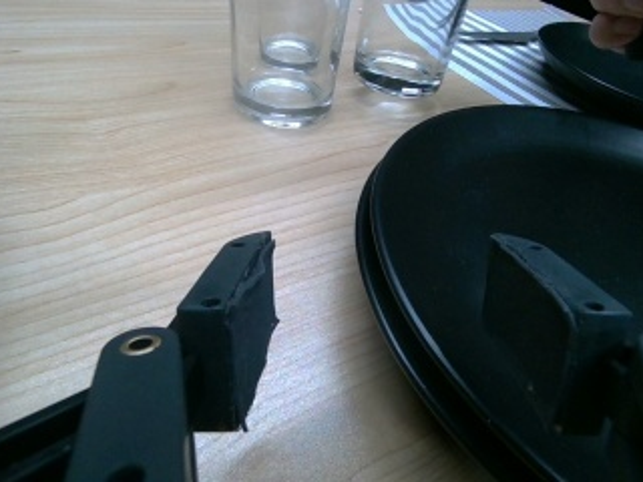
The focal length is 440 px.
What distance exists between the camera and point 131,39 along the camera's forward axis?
0.994ft

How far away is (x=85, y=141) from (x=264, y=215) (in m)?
0.096

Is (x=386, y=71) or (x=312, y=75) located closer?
(x=312, y=75)

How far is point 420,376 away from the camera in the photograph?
0.106m

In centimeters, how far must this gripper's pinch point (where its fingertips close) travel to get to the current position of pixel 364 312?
4.7

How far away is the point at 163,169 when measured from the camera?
201 millimetres

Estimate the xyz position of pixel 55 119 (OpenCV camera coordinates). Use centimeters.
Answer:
(-13.1, -6.0, 21.9)

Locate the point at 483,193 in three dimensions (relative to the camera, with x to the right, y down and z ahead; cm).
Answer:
(7.1, -2.1, 18.8)

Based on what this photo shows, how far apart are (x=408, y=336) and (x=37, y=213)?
0.148m

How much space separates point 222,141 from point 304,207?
0.209 ft

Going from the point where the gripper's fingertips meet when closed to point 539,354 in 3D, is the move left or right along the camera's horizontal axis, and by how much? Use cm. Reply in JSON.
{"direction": "right", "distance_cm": 2.5}

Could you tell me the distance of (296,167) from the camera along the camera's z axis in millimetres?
217

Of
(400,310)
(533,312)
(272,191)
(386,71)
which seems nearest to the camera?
(533,312)

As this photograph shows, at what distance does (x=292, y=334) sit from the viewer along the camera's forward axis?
14.6 centimetres

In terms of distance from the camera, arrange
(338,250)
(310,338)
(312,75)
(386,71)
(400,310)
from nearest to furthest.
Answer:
(400,310) < (310,338) < (338,250) < (312,75) < (386,71)

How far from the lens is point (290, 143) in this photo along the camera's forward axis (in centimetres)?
23.1

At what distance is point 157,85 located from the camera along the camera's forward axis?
0.259 meters

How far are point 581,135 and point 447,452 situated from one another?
176 millimetres

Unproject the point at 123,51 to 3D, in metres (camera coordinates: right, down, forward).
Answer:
(-0.128, -0.123, 0.287)

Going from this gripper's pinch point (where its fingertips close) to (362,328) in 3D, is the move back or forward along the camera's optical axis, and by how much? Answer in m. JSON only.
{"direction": "forward", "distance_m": 0.038}

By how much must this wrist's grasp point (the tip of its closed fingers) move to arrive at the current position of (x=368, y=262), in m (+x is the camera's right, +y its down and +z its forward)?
(0.000, -0.002, 0.018)

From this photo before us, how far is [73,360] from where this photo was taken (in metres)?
0.129

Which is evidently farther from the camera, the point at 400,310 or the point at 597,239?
the point at 597,239

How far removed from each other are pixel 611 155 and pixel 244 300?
0.217 meters

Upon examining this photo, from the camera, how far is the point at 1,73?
24.4 centimetres

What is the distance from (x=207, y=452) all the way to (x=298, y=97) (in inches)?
6.89

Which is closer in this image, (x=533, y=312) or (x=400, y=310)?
(x=533, y=312)
